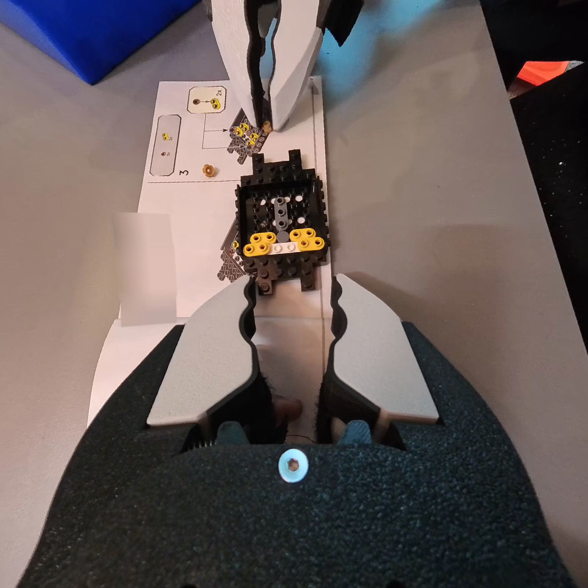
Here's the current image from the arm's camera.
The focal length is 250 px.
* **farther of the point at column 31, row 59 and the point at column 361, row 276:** the point at column 31, row 59
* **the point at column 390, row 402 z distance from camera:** 0.065m
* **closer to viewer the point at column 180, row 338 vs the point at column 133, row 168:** the point at column 180, row 338
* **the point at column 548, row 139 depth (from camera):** 0.174m
